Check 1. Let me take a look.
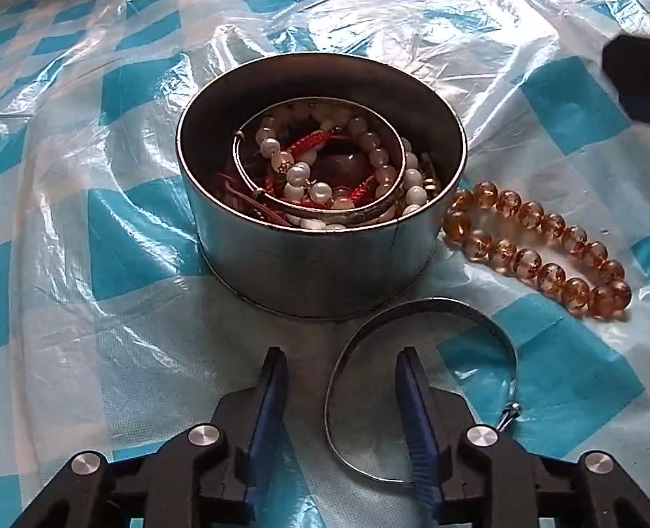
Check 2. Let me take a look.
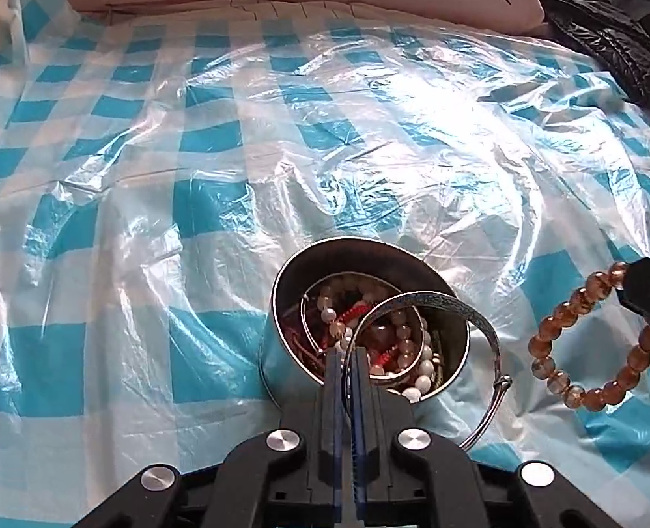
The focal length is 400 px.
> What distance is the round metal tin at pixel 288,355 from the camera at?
Around 15.6 cm
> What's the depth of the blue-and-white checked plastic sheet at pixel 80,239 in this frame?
Around 23.0 cm
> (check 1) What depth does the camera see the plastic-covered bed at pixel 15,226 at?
Around 15.3 cm
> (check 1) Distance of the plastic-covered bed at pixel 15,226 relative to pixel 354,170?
Around 16.4 cm
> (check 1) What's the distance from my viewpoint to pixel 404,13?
Around 24.2 cm
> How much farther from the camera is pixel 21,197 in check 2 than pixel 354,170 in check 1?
8.6 cm
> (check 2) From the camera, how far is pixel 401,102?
Around 44.7 cm
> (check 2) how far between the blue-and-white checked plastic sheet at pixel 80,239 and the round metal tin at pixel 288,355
Around 17.3 cm
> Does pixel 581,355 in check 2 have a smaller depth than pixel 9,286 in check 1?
No
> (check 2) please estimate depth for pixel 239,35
Around 57.9 cm
